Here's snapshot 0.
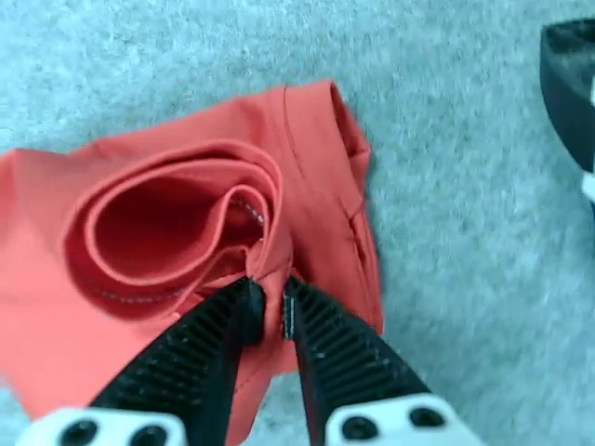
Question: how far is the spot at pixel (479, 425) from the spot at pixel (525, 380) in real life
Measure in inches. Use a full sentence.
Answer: The distance separating the spot at pixel (525, 380) and the spot at pixel (479, 425) is roughly 1.2 in.

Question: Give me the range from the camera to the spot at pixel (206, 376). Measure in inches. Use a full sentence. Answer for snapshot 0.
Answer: The camera sees the spot at pixel (206, 376) at a depth of 3.5 in.

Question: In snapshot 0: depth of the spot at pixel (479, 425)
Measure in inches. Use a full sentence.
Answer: The estimated depth of the spot at pixel (479, 425) from the camera is 8.3 in.

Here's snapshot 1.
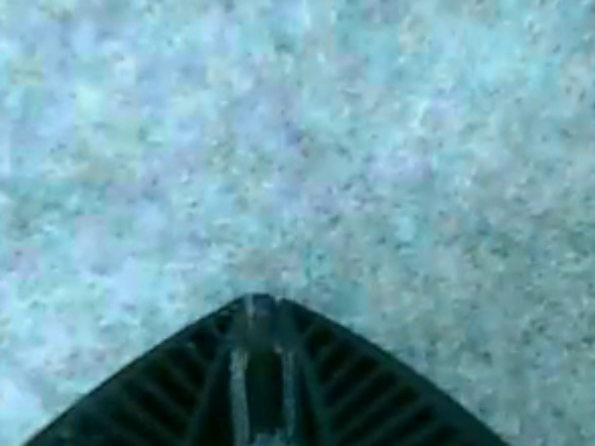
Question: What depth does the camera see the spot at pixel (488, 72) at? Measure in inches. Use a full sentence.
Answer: Along the camera's viewing axis, the spot at pixel (488, 72) is 4.4 in out.

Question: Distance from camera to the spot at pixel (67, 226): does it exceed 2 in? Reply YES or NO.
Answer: YES

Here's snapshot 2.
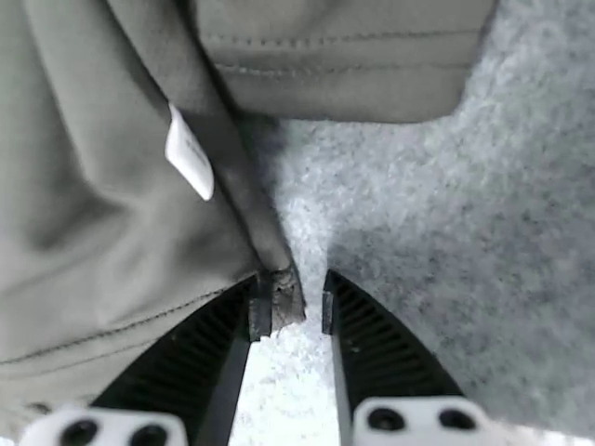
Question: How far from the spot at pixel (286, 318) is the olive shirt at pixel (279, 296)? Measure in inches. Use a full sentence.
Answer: The segment joining the olive shirt at pixel (279, 296) and the spot at pixel (286, 318) has a length of 0.4 in.

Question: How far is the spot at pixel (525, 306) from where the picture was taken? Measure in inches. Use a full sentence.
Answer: The z-distance from the camera to the spot at pixel (525, 306) is 5.2 in.

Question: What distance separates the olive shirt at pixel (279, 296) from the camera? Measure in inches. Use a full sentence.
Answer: The olive shirt at pixel (279, 296) sits 5.3 in from the camera.

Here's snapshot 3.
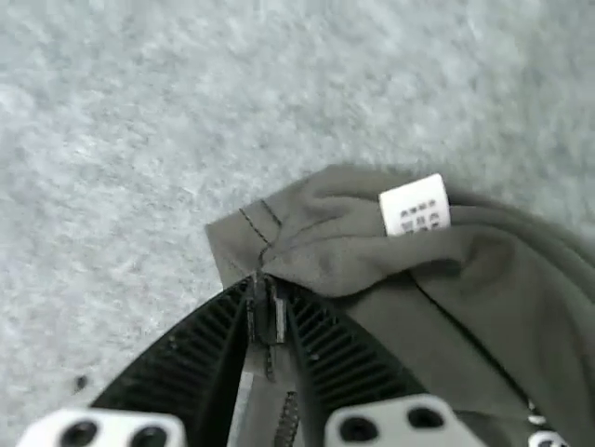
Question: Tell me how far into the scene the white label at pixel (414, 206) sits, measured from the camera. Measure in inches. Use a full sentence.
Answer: From the viewpoint of this photo, the white label at pixel (414, 206) is 4.8 in away.

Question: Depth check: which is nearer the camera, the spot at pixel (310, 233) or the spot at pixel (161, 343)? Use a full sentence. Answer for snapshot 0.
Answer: Of the two, the spot at pixel (310, 233) and the spot at pixel (161, 343), the one nearest the camera is the spot at pixel (161, 343).

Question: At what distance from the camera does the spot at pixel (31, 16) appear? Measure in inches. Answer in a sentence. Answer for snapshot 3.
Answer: The distance from the camera to the spot at pixel (31, 16) comes out to 5.1 in.

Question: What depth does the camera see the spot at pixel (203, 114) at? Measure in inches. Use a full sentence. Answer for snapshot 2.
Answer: The image puts the spot at pixel (203, 114) at a depth of 4.3 in.

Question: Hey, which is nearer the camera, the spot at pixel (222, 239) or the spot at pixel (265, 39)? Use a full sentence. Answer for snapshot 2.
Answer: Of the spot at pixel (222, 239) and the spot at pixel (265, 39), the shallower in depth is the spot at pixel (265, 39).

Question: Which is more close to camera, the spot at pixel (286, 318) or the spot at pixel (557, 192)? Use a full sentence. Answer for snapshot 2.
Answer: The nearer to the camera, of the spot at pixel (286, 318) and the spot at pixel (557, 192), is the spot at pixel (557, 192).

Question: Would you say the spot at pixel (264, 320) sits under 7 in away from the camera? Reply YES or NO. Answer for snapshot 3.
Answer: YES

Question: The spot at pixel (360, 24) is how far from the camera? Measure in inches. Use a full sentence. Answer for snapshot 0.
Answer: The camera is separated from the spot at pixel (360, 24) by 7.8 in.

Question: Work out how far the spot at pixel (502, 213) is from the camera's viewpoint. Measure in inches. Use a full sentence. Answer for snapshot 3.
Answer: The spot at pixel (502, 213) is at a depth of 4.9 in.

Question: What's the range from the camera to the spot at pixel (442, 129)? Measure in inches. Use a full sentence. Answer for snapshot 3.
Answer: The spot at pixel (442, 129) has a depth from the camera of 5.0 in.

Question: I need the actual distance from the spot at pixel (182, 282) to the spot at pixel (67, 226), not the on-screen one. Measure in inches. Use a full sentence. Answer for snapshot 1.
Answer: From the spot at pixel (182, 282) to the spot at pixel (67, 226) it is 0.6 in.

